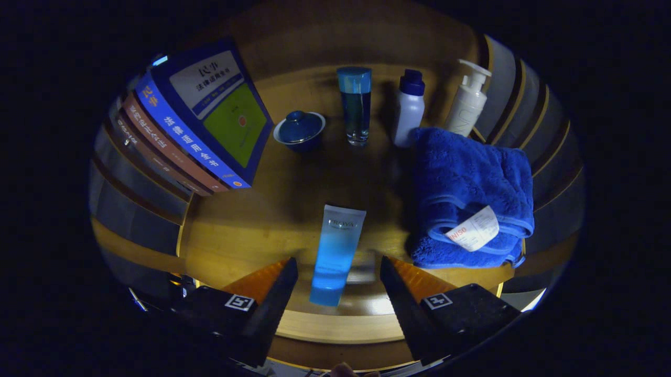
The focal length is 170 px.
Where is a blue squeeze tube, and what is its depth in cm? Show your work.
Pixel: (343, 219)
Endpoints: (317, 253), (352, 259)
Apparent size = √((352 − 317)² + (259 − 253)²) = 36 px
Physical size ≈ 3.8 cm
Depth = focal length × physical size / apparent size = 170 × 3.8 / 36 = 17.9 cm
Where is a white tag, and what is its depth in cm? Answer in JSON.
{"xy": [476, 231], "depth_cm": 10.3}
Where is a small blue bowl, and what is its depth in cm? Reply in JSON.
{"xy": [296, 132], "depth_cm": 21.9}
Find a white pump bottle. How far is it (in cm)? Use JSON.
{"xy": [464, 113], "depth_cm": 15.3}
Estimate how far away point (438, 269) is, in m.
0.155
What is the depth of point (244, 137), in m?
0.220
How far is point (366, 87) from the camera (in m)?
0.153
